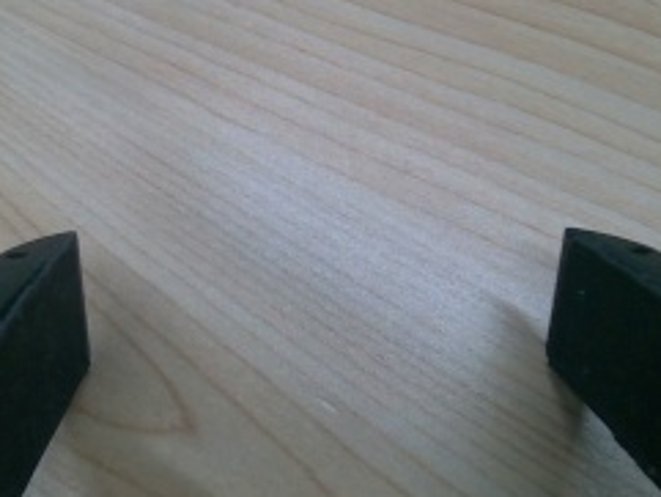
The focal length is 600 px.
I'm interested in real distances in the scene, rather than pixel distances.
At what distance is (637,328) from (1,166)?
0.368 feet

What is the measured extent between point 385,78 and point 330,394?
2.75 inches

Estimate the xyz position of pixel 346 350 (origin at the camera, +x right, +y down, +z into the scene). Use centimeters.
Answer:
(0.2, 1.7, 10.3)

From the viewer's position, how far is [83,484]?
8.9 centimetres

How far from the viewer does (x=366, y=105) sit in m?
0.127

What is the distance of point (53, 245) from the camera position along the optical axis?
79mm

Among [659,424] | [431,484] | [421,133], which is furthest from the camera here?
[421,133]

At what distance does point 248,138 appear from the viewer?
12.1 centimetres

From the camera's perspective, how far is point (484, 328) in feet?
0.352

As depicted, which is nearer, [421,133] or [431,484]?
[431,484]

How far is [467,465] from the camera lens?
97 mm

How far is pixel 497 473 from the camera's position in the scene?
0.318 ft

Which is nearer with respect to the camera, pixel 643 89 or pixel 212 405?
pixel 212 405

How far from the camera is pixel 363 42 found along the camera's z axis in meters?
0.136

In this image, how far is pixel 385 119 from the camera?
4.97 inches

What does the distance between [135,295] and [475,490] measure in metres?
0.064

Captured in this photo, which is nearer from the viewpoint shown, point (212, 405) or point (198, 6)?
point (212, 405)

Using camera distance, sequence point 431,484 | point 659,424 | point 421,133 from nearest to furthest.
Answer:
point 659,424
point 431,484
point 421,133

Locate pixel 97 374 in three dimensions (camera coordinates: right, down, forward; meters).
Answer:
(-0.039, 0.021, 0.097)

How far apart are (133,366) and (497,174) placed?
0.078 meters

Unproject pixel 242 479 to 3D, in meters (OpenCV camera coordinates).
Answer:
(-0.014, 0.035, 0.092)

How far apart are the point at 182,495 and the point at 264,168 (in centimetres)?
6.1
